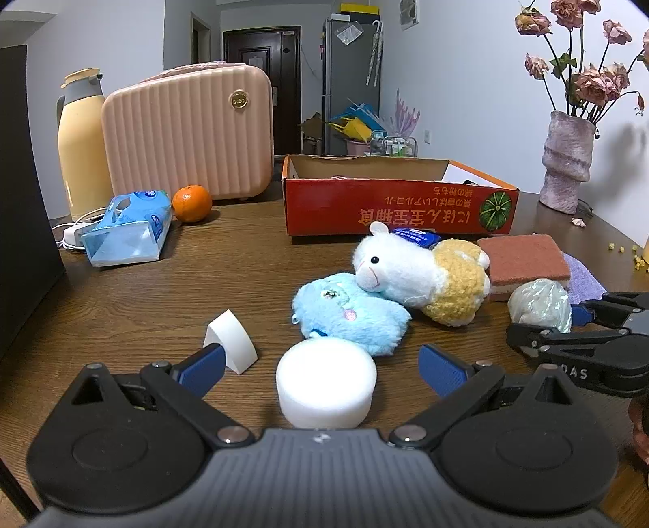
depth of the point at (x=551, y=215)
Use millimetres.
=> Approximately 522 millimetres.
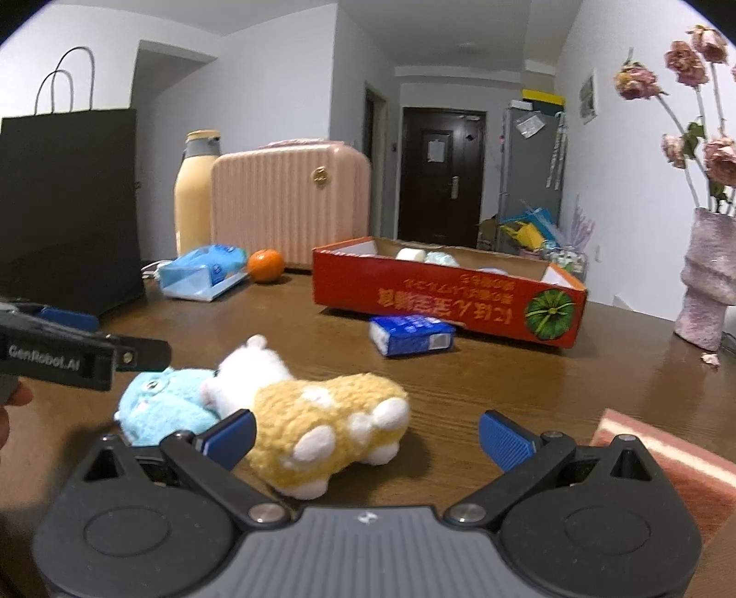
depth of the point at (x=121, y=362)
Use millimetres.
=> Approximately 130 millimetres.
